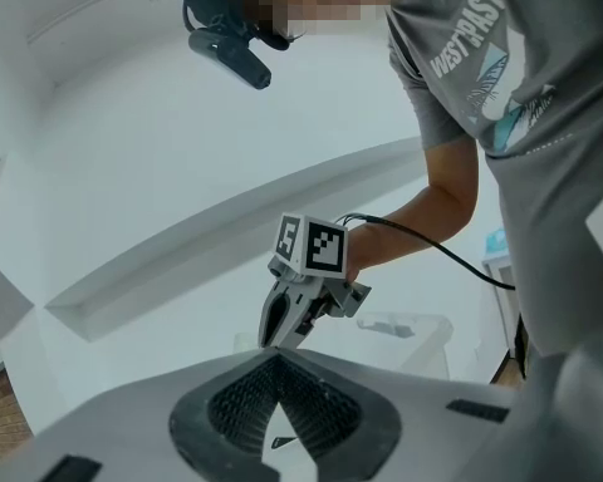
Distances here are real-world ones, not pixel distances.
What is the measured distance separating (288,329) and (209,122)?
0.58 metres

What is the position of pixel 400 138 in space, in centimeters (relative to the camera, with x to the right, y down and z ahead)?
(48.9, -50.1, 83.2)

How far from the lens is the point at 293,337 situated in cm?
21.2

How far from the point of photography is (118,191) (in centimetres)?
38.2

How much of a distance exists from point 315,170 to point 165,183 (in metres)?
0.48

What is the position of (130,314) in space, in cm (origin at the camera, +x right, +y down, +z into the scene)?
(-54.9, 23.6, 44.4)

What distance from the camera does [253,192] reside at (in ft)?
1.82

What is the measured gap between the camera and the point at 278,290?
0.25m

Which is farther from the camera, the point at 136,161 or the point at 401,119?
the point at 401,119

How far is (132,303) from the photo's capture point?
452 millimetres

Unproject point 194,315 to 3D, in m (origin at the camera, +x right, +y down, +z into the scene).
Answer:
(-0.324, 0.228, 0.496)

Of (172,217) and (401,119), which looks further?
(401,119)

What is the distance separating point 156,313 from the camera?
0.47m

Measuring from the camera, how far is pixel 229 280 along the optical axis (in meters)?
0.54

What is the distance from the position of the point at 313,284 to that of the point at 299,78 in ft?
2.50

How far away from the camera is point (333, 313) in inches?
9.78

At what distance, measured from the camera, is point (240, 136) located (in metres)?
0.48

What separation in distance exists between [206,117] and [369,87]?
2.243ft

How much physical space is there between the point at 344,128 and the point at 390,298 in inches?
23.94

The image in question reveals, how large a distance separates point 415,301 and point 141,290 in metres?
0.95
